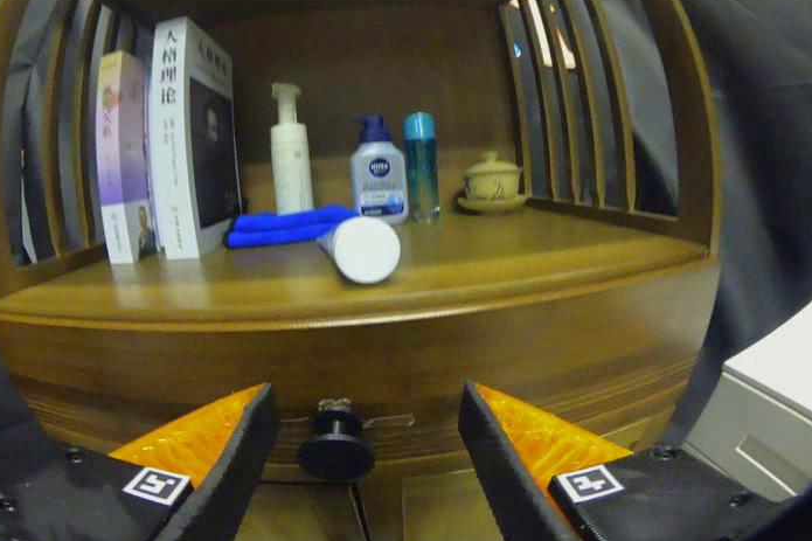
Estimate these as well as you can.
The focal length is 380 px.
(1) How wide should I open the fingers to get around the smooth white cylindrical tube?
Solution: 1.6 inches
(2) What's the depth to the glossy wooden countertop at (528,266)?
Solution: 8.8 inches
